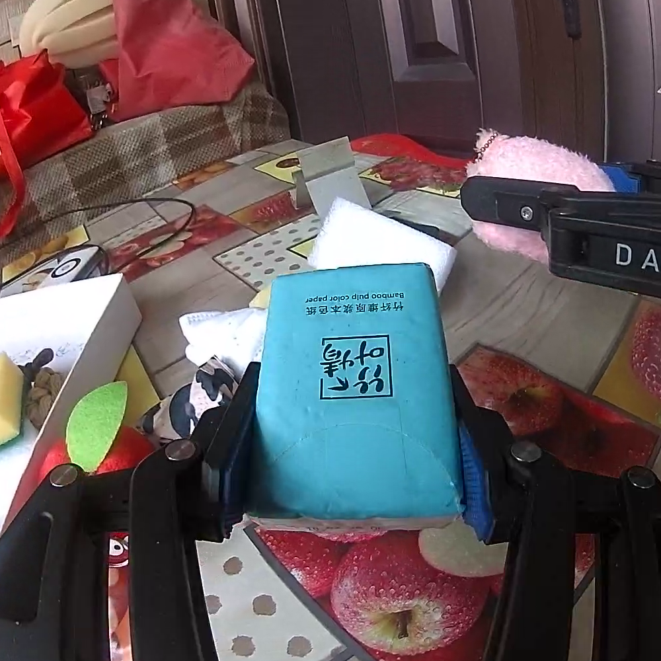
Can you tell whether the teal tissue pack near (351, 394) is broader than 9 centimetres? True or false?
=> False.
Which is nearer in depth, the teal tissue pack near (351, 394) or the white box near (45, 322)? Answer in a sentence.
=> The teal tissue pack is closer.
